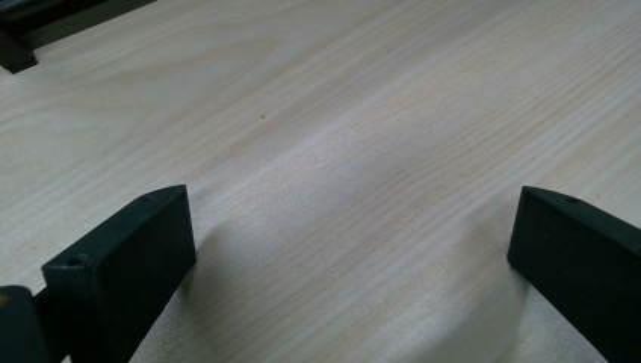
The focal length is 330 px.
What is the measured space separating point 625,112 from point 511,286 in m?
0.122

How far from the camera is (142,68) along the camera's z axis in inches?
7.20

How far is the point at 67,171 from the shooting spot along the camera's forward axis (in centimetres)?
15.3

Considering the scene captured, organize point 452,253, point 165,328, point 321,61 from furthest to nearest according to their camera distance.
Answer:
point 321,61
point 452,253
point 165,328

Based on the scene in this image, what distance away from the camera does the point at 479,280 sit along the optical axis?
0.426 feet

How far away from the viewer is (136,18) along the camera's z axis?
201 mm

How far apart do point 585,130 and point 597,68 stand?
50 millimetres

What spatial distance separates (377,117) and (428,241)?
68 mm

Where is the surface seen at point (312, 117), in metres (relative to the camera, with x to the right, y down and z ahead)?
(-0.004, -0.033, 0.169)

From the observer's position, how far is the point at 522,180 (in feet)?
0.490

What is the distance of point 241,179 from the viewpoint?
0.498 ft

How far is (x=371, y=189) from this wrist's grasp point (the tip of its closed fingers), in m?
0.039

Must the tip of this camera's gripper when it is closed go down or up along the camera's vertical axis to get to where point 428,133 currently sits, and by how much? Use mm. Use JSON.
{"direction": "up", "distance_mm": 31}

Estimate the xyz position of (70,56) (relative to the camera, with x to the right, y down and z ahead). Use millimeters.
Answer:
(-144, -72, 187)

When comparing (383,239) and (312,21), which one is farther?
(312,21)

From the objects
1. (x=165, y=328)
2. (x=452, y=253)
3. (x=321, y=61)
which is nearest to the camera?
(x=165, y=328)

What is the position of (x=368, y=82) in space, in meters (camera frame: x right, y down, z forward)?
(0.026, -0.054, 0.180)

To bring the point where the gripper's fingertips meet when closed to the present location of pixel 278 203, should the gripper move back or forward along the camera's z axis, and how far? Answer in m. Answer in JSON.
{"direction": "forward", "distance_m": 0.032}

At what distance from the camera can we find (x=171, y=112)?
0.559 feet

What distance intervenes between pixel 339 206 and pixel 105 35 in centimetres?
17.6

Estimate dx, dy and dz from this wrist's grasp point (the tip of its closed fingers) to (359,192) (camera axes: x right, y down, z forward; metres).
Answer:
(0.008, -0.002, 0.036)

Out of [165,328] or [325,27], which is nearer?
[165,328]

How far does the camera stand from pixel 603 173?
0.504 feet

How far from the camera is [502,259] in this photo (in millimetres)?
133

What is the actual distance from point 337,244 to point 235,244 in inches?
1.70

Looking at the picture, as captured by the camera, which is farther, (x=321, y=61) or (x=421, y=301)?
(x=321, y=61)
